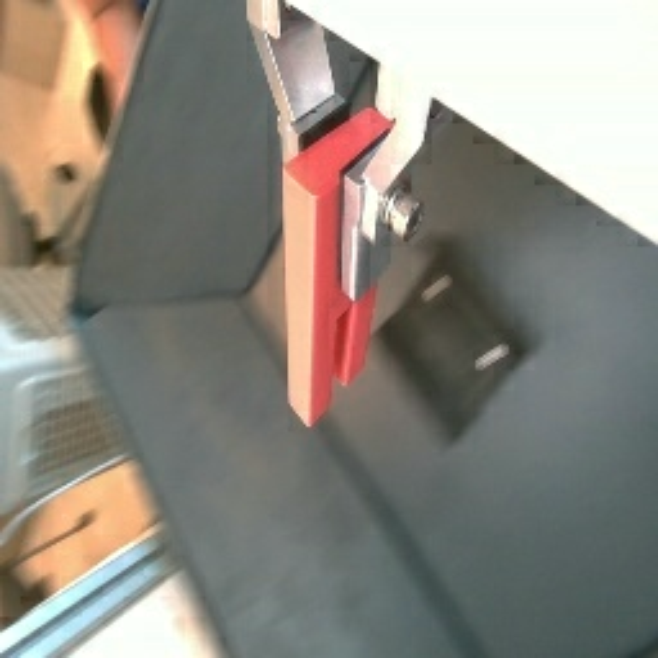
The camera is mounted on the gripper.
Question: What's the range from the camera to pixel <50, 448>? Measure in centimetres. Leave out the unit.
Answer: 102.7

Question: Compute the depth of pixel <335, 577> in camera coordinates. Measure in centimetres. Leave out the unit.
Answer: 45.3

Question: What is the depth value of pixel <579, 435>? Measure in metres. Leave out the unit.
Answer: 0.372

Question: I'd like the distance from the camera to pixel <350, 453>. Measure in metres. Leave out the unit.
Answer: 0.502

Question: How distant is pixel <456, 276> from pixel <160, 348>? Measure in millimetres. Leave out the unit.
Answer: 383

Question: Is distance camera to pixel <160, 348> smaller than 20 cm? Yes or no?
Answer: no

